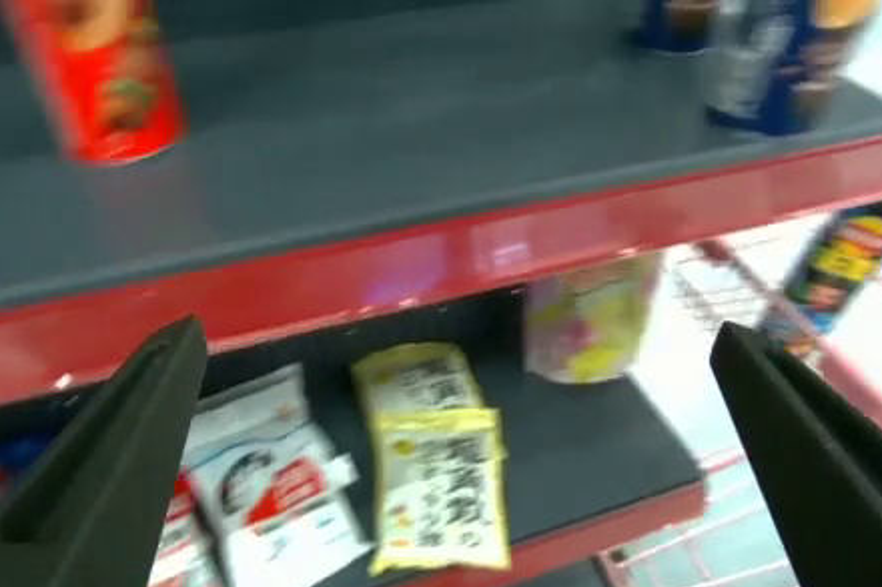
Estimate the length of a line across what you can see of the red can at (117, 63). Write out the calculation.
Physical size ≈ 6.9 cm
Opposite edges: (42, 88), (160, 49)
Apparent size = √((160 − 42)² + (88 − 49)²) = 124 px
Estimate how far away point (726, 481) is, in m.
1.300
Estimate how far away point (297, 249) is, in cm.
32.4
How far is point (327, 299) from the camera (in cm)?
33.1
